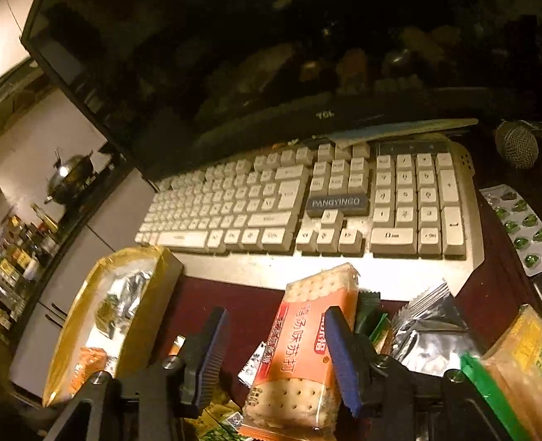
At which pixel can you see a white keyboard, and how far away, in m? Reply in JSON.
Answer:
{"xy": [311, 203], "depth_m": 0.234}

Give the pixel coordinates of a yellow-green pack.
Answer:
[521, 360]

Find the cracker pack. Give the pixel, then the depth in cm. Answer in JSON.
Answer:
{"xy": [304, 360], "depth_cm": 12.0}

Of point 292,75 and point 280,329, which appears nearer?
point 280,329

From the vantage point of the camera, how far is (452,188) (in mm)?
162

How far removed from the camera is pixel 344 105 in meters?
0.236

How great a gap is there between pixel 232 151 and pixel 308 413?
312 mm

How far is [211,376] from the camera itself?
82 mm

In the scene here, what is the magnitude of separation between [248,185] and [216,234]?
6.8cm

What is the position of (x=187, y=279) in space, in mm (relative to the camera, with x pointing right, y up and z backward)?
(-100, -68, -285)

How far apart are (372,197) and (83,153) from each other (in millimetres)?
1689

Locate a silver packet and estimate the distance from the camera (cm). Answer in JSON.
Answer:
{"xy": [432, 331], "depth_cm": 9.9}

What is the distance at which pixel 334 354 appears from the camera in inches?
3.53

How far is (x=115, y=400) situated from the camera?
57mm

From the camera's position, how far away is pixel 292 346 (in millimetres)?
134

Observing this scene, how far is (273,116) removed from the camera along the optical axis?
0.275 meters

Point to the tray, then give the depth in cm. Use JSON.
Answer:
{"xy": [72, 340], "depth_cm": 26.6}

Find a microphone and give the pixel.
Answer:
(515, 144)

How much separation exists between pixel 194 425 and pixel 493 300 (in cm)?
23.0

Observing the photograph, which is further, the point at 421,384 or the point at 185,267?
the point at 185,267

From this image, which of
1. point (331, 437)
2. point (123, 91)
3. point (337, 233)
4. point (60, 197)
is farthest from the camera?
point (60, 197)

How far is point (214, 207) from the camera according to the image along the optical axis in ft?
0.988

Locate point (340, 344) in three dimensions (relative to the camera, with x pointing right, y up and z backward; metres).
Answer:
(0.027, -0.047, -0.086)
